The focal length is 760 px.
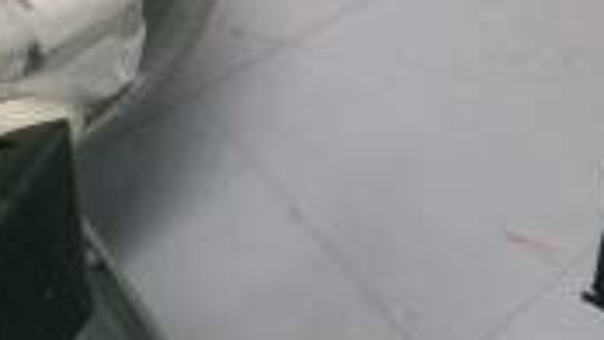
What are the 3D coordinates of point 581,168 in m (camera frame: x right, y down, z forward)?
(0.070, 0.000, 0.190)

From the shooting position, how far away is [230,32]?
0.202 m

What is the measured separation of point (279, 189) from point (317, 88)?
1.27 inches

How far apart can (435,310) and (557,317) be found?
0.028 m

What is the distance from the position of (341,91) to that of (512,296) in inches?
2.63

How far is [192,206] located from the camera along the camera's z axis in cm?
17.2

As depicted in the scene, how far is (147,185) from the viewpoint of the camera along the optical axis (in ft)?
0.570

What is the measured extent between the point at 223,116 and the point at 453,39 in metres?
0.068

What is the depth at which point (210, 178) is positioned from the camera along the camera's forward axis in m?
0.177

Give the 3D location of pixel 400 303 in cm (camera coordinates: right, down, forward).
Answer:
(2.2, 3.0, 16.4)

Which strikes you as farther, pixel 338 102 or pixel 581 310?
pixel 338 102

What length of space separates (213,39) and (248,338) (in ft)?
0.271

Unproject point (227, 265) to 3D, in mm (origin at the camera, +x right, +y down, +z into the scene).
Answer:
(-16, 21, 165)

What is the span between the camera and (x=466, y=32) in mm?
212

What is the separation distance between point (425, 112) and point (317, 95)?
0.091 feet

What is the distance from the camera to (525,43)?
0.695 feet

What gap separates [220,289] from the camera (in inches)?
6.36

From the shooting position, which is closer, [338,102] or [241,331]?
[241,331]

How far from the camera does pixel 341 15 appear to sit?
8.29 inches

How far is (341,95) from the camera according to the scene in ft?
0.641
